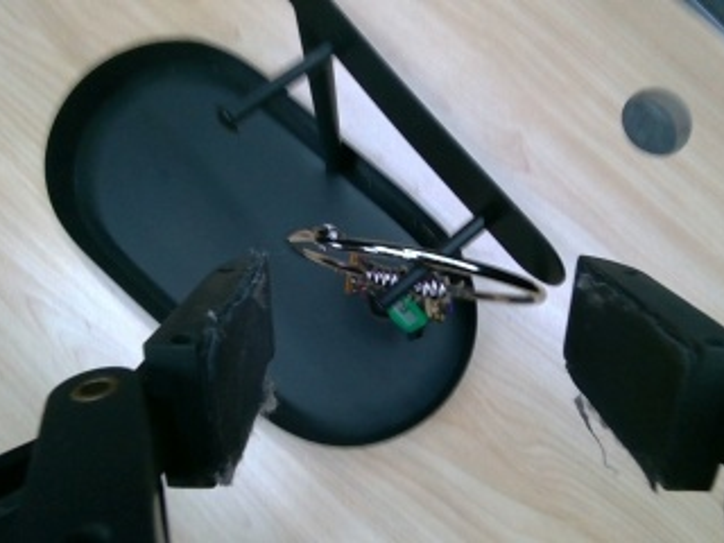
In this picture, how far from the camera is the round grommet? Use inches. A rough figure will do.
about 13 inches
